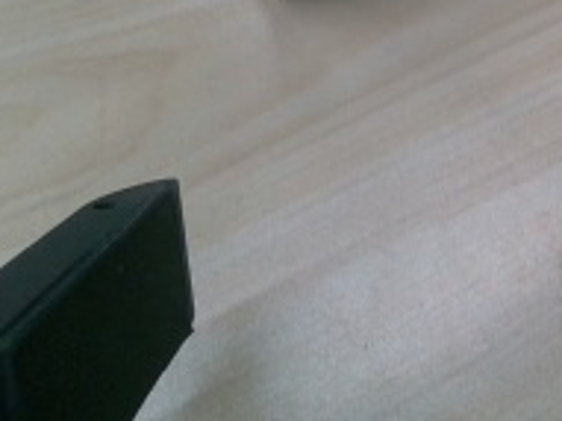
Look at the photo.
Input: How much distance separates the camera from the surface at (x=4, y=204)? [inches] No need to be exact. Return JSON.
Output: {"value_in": 5}
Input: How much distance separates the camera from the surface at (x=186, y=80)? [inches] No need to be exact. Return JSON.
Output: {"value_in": 5}
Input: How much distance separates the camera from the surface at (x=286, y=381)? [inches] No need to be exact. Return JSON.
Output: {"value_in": 4}
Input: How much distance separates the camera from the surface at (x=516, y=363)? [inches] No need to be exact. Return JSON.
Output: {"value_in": 4}
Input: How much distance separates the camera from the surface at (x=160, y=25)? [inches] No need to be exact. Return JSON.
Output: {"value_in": 6}
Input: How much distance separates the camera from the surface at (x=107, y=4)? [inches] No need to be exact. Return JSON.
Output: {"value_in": 6}
